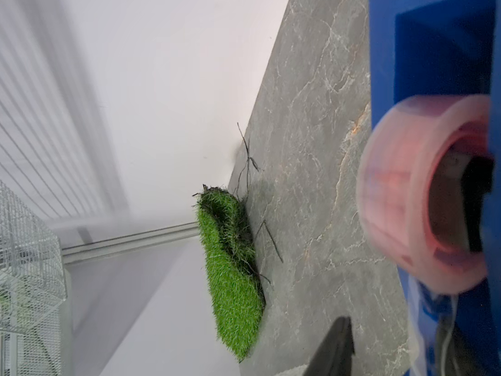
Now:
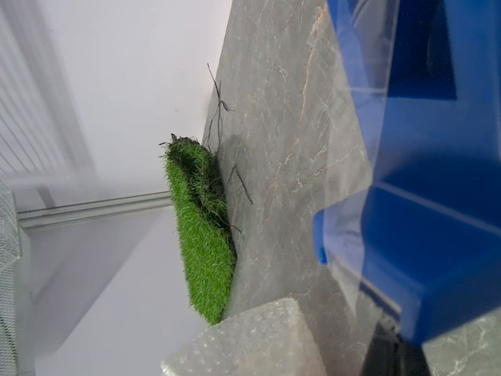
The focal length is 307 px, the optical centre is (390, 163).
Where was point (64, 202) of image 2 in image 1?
[100, 238]
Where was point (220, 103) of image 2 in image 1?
[249, 159]
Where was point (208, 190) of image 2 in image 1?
[238, 239]
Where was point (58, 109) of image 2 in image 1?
[101, 166]
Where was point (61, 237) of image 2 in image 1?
[97, 270]
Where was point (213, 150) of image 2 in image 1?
[241, 197]
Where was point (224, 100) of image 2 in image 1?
[253, 158]
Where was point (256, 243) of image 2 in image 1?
[286, 298]
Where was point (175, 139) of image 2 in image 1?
[206, 189]
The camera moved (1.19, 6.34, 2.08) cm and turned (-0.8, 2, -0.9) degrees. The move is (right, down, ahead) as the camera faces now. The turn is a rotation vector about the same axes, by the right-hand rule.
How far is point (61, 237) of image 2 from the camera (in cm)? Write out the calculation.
In image 1: (97, 270)
Lens distortion: small, but non-square pixels can throw off triangulation
Depth by eye ≈ 68.7 cm
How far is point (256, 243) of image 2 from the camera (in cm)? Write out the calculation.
In image 1: (286, 298)
Lens distortion: small, but non-square pixels can throw off triangulation
Depth by eye ≈ 36.7 cm
